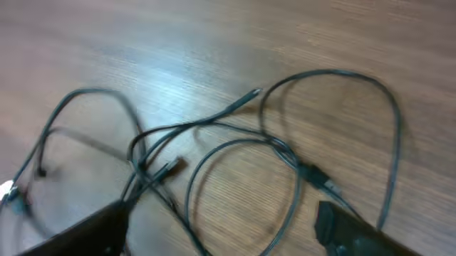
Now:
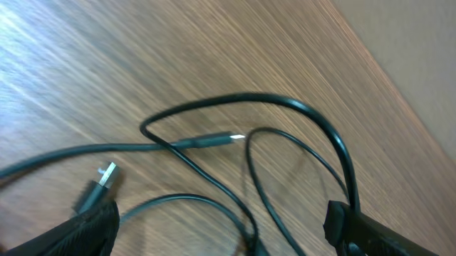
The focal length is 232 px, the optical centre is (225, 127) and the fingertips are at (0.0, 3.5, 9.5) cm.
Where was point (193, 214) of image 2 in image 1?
[251, 153]
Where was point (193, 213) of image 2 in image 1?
[250, 152]
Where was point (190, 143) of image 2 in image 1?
[230, 107]
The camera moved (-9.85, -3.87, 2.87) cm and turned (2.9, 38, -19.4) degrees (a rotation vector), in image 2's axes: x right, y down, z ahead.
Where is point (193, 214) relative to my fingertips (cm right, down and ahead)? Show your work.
Same point in image 1: (251, 153)
Lens distortion: small
Corrected for the turn = (251, 153) rotated by (-2.9, -38, 19.4) degrees = (70, 149)
Parallax in x = 70 - 193 = -123 px
Pixels from centre = 70 - 225 = -155 px
Depth = (focal length · move right - pixels from centre · move ahead) / parallax = (232 · (-9.85) - (-155) · 2.87) / (-123) = (-2285.2 - (-444.85)) / (-123) = -1840.35 / (-123) = 15.0 cm
Right of the camera = (x - centre x) · depth / focal length = (193 - 225) · 15.0 / 232 = -2.1 cm
Down from the camera = (y - centre y) · depth / focal length = (214 - 127) · 15.0 / 232 = 5.6 cm
From the fingertips = (right, down, depth) - fingertips = (-2.1, 5.6, 15.0) - (0.0, 3.5, 9.5) = (-2.1, 2.1, 5.5) cm
Between the fingers? no
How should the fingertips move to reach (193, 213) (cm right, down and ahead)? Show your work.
Same point in image 1: (250, 152)
Lens distortion: small
Corrected for the turn = (250, 152) rotated by (-2.9, -38, 19.4) degrees = (69, 148)
Parallax in x = 69 - 193 = -124 px
Pixels from centre = 69 - 225 = -156 px
Depth = (focal length · move right - pixels from centre · move ahead) / parallax = (232 · (-9.85) - (-156) · 2.87) / (-124) = (-2285.2 - (-447.72)) / (-124) = -1837.48 / (-124) = 14.8 cm
Right of the camera = (x - centre x) · depth / focal length = (193 - 225) · 14.8 / 232 = -2.0 cm
Down from the camera = (y - centre y) · depth / focal length = (213 - 127) · 14.8 / 232 = 5.5 cm
From the fingertips = (right, down, depth) - fingertips = (-2.0, 5.5, 14.8) - (0.0, 3.5, 9.5) = (-2.0, 2.0, 5.3) cm
Between the fingers? no
